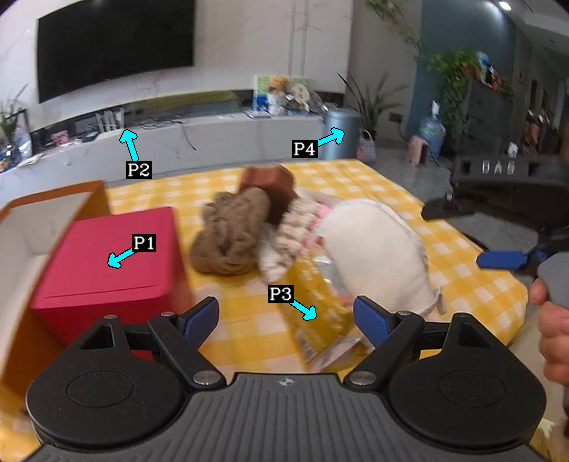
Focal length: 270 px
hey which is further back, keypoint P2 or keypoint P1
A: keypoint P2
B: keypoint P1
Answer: A
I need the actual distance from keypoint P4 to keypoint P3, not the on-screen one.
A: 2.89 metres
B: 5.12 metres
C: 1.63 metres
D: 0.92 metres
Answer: C
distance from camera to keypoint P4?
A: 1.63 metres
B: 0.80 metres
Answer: A
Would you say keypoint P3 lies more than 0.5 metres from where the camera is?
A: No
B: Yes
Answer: A
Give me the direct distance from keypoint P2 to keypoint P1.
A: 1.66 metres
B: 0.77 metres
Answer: A
